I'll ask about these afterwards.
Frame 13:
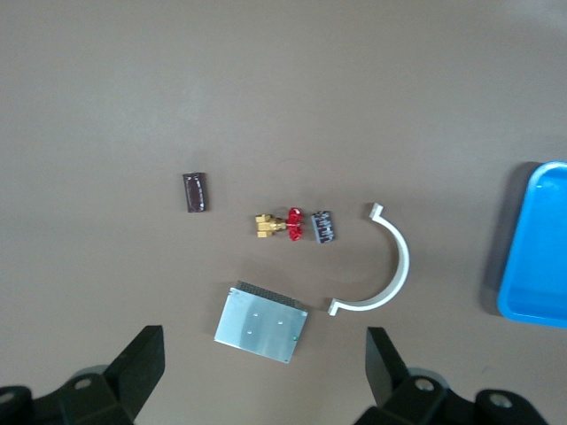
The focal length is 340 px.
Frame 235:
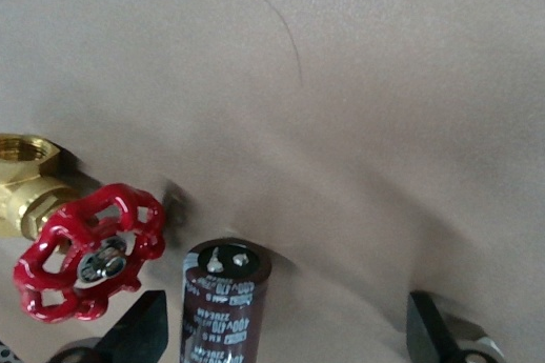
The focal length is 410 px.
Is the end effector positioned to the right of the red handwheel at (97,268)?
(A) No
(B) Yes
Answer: B
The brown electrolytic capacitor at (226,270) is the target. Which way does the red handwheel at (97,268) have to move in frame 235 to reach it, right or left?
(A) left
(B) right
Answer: B
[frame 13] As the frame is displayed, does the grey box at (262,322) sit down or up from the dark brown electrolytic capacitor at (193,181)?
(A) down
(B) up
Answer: A
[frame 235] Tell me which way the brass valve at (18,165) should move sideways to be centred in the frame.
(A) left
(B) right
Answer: B
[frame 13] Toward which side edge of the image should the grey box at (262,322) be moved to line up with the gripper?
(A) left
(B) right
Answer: B
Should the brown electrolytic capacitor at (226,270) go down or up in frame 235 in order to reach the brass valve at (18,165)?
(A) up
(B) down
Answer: A
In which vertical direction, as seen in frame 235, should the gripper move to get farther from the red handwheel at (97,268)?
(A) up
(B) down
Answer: B
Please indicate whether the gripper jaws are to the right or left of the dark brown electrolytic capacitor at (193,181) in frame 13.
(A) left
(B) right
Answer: B
